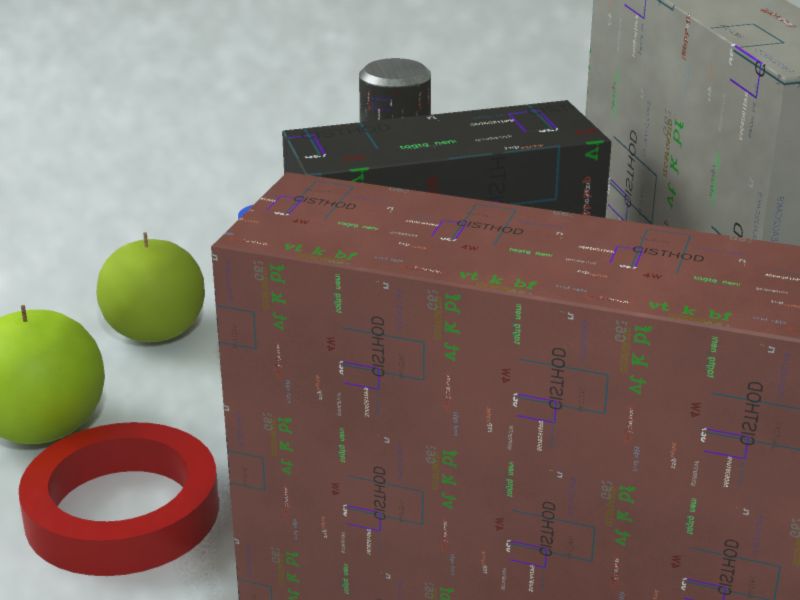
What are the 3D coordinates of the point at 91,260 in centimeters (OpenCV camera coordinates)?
(-23.2, -3.0, 102.5)

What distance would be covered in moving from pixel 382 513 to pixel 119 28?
3.792 feet

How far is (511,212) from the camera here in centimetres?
44.1

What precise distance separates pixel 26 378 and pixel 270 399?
372mm

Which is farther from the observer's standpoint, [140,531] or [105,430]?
[105,430]

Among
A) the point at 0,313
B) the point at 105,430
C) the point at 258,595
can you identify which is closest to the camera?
the point at 258,595

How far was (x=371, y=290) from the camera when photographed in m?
0.410

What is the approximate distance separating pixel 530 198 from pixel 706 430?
315 mm

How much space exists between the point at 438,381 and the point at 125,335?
1.715 feet

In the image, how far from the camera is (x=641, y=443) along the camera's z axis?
15.89 inches

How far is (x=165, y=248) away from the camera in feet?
2.954

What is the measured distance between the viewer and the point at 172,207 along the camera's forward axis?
3.624ft

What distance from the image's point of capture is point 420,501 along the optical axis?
442mm

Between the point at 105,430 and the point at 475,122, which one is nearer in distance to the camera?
the point at 475,122

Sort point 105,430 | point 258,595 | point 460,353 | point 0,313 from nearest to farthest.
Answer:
point 460,353 → point 258,595 → point 105,430 → point 0,313

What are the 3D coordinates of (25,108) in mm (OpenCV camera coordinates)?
(-356, -182, 1294)

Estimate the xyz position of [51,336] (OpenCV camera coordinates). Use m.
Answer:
(-0.202, 0.021, 0.788)

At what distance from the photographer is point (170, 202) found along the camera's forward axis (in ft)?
3.651

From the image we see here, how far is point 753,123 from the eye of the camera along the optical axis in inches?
24.29

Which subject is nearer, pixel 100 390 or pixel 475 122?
pixel 475 122

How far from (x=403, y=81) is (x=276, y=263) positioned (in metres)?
0.584

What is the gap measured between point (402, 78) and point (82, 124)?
406 millimetres

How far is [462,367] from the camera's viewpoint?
412 mm
